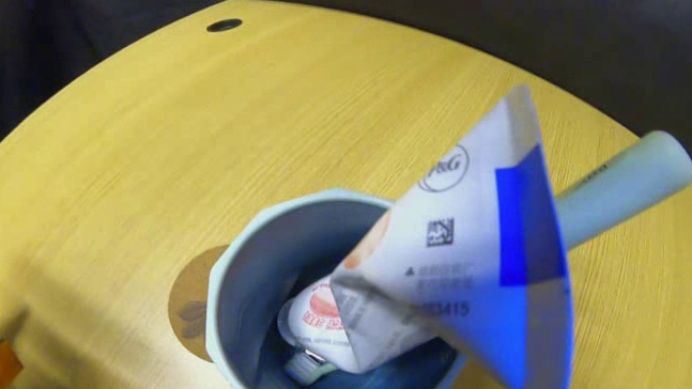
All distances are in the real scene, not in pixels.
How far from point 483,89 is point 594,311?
0.25 metres

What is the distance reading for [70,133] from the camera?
28.0cm

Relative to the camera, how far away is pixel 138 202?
22.5 cm

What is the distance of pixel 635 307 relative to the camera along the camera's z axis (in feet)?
0.58

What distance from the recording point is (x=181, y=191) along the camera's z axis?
230mm

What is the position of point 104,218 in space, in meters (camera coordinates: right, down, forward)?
(-0.184, 0.010, 0.217)

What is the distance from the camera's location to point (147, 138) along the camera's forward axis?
26.6cm

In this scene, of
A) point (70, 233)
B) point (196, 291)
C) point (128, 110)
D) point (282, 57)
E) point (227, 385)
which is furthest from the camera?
point (282, 57)

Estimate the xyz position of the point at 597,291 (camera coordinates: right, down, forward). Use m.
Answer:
(0.179, 0.065, 0.187)

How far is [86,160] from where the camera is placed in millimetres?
254

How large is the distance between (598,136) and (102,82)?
569 mm

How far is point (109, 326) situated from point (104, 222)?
9.1cm

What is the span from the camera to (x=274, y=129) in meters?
0.27

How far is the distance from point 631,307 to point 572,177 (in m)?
0.13

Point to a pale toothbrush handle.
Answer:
(623, 182)

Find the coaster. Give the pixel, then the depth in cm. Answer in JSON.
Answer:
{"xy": [186, 300], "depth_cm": 17.3}

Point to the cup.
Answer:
(259,300)

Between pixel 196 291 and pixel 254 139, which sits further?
pixel 254 139

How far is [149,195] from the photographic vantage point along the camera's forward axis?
0.751ft

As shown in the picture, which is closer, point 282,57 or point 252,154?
point 252,154
